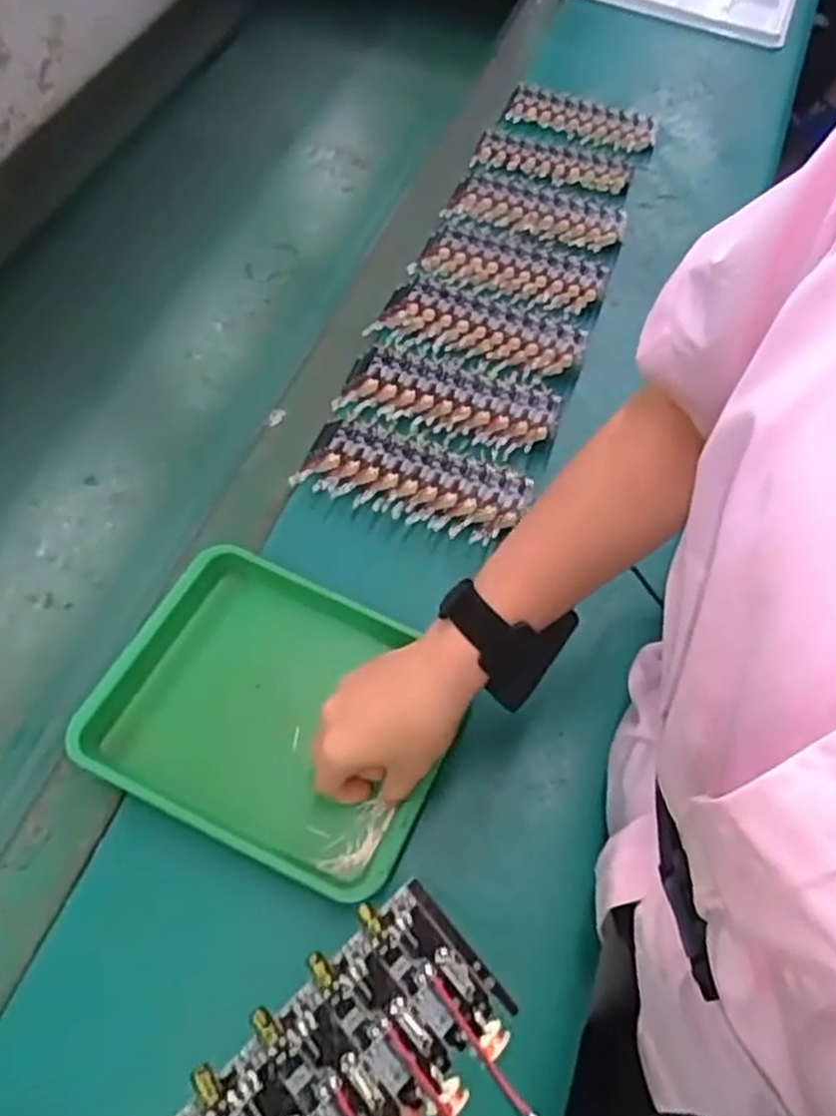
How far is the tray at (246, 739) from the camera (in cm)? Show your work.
Edges: (127, 645), (427, 797)
Actual span ≈ 22.0 cm
Apparent span = √((427 - 127)² + (797 - 645)²) = 336 px
Focal length ≈ 800 px
Distance from the camera = focal length × actual span / apparent span = 800 × 22.0 / 336 = 52.4 cm
